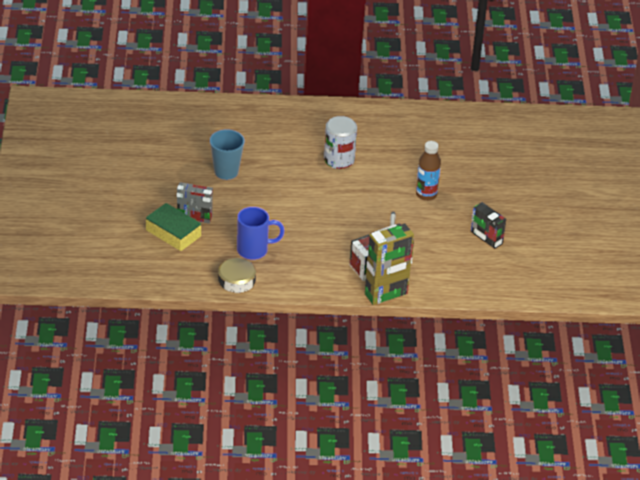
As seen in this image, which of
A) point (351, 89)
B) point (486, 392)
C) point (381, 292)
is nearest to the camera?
point (381, 292)

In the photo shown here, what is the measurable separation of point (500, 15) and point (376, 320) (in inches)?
58.47

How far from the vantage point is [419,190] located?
16.805 ft

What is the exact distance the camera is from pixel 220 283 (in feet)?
15.98

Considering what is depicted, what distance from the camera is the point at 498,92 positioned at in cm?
665.4

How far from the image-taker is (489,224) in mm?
4988

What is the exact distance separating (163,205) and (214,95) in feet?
1.57

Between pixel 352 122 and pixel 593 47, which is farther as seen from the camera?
pixel 593 47

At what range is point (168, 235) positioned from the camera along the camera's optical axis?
4.96 metres

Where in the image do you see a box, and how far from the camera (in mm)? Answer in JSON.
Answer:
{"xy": [389, 264], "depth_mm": 4793}

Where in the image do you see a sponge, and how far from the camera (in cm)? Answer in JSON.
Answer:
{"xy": [173, 226], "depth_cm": 496.1}

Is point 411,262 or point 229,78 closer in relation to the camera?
point 411,262

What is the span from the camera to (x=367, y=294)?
4866 mm

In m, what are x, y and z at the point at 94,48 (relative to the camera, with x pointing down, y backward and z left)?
(-0.594, -6.721, 0.699)

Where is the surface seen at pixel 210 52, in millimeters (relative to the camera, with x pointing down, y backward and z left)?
(-582, -6734, 340)

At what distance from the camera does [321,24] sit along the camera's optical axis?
20.794 ft

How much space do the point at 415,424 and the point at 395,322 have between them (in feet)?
1.24

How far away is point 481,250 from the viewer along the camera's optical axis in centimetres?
501.1

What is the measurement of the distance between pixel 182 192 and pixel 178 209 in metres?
0.06
